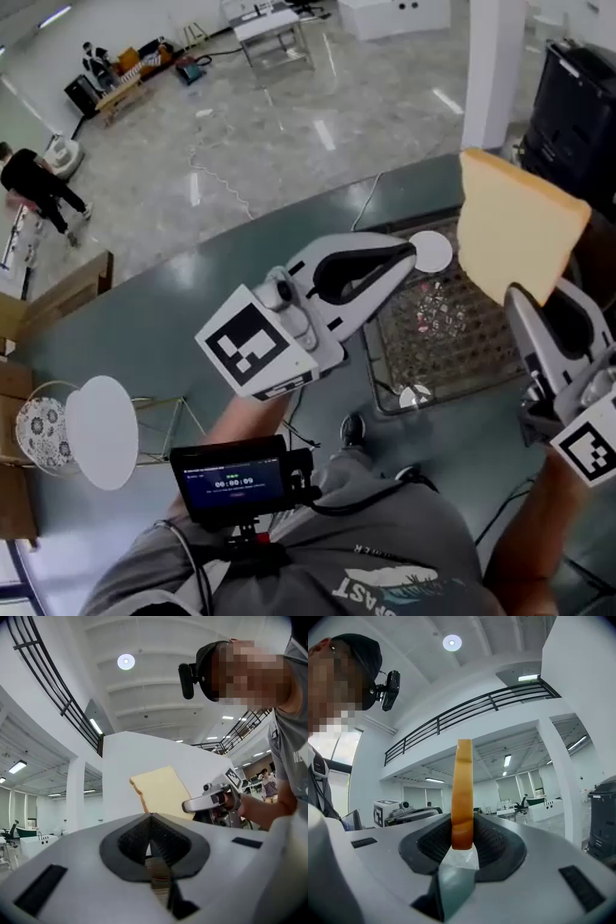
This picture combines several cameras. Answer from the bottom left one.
What distance separates point (132, 764) from point (204, 731), in meters? Roughly 6.98 metres in a straight line.
is point (135, 711) further away than 8 metres from cam
Return a boolean. false
How much more remote from the camera is point (152, 764) than point (71, 746), in meters? Point (152, 764) sits 1.26 metres further back.
